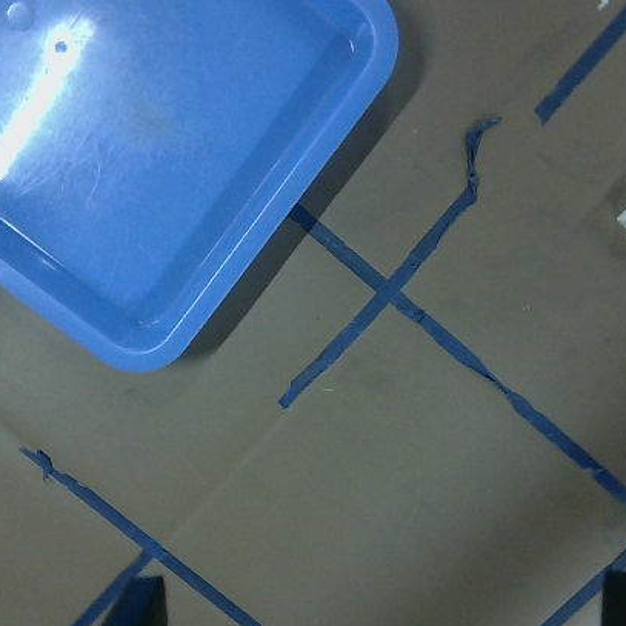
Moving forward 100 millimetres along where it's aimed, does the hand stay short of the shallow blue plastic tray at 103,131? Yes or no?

yes

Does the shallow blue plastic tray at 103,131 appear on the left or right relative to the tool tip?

left

